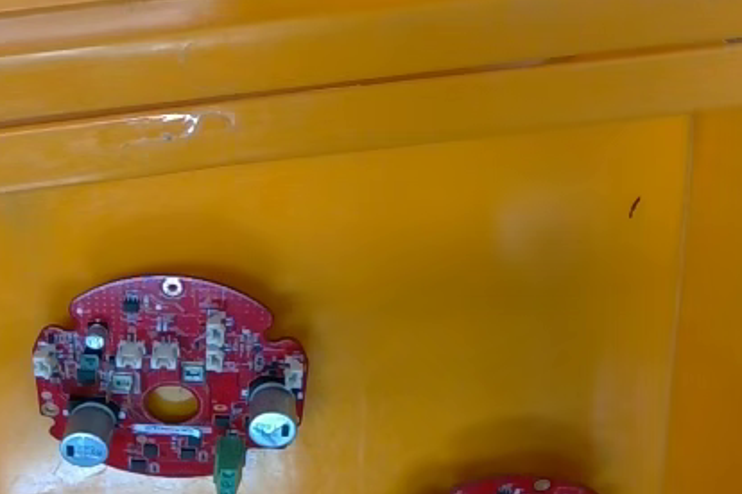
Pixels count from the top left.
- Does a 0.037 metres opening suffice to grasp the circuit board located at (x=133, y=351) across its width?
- no
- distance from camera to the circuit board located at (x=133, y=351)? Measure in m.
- 0.232 metres
